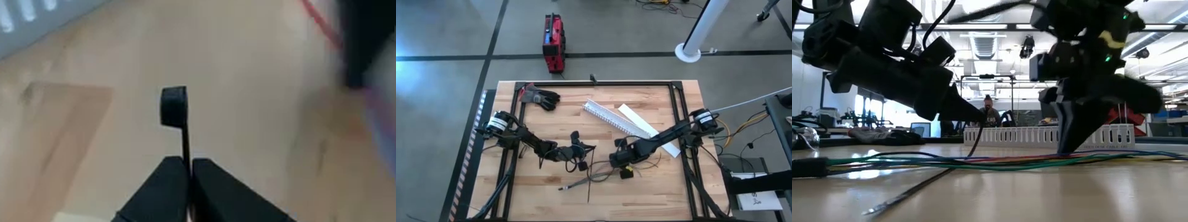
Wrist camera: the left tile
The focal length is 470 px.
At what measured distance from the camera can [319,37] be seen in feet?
0.820

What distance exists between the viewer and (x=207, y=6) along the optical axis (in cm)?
27.7

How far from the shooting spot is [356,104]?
0.212m

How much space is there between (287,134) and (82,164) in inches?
3.44

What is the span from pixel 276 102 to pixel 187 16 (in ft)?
0.283

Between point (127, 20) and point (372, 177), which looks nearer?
point (372, 177)

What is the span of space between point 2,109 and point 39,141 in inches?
1.30

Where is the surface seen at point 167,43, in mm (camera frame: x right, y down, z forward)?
(-17, -37, 252)

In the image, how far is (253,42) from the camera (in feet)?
0.817

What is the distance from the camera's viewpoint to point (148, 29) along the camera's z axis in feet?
0.866

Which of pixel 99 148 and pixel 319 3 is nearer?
pixel 99 148

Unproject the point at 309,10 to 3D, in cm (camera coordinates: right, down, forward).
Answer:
(6.2, -5.7, 26.9)

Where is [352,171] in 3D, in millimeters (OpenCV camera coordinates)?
(58, 23, 186)

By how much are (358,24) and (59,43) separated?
15.6 cm

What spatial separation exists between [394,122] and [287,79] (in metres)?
0.049

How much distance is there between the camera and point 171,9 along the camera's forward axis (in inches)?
10.95

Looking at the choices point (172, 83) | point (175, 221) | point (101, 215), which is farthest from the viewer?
point (172, 83)

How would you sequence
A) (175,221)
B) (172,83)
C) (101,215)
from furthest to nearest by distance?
1. (172,83)
2. (101,215)
3. (175,221)

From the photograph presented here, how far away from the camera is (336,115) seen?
0.208 metres

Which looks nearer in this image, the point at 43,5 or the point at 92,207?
the point at 92,207

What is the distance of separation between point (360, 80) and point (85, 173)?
0.425ft

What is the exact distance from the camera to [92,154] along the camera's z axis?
19.7 centimetres

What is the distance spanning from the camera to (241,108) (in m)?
0.213
